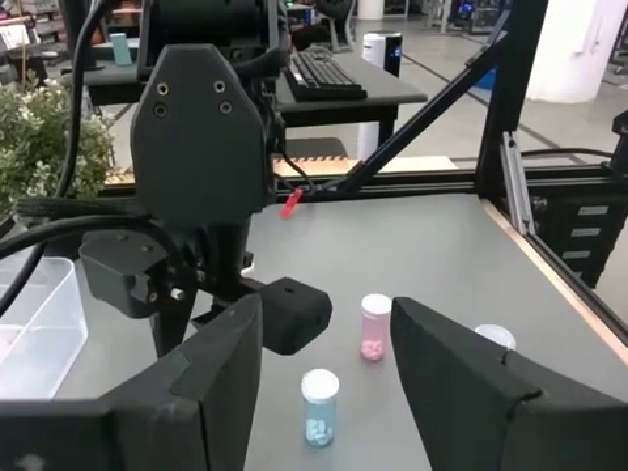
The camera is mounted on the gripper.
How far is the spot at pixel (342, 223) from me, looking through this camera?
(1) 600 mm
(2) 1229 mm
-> 1
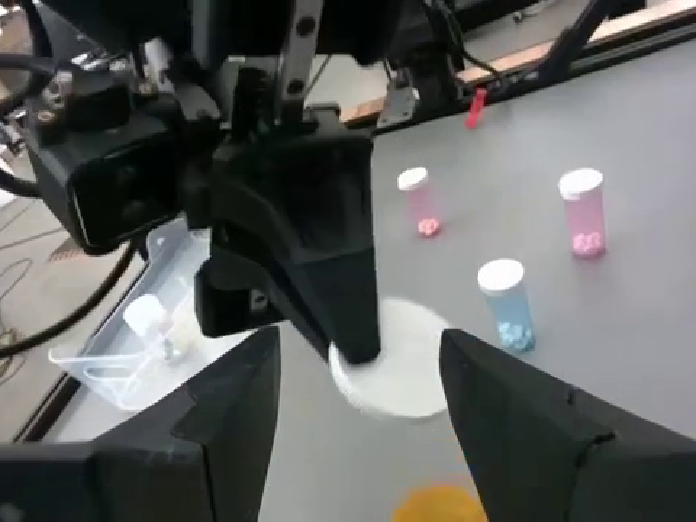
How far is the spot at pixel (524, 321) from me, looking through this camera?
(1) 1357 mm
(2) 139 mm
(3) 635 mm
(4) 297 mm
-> 4
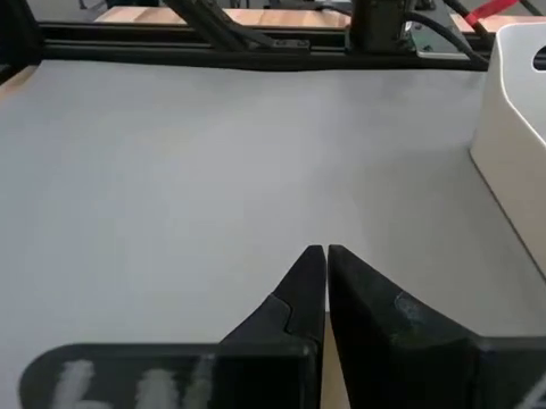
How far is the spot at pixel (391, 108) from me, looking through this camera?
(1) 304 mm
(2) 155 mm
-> 1
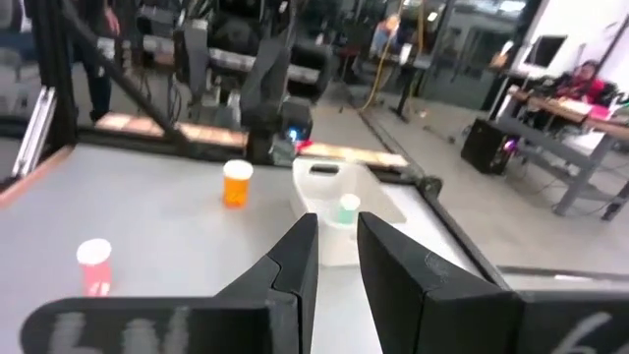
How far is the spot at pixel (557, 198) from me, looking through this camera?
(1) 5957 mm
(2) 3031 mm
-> 2
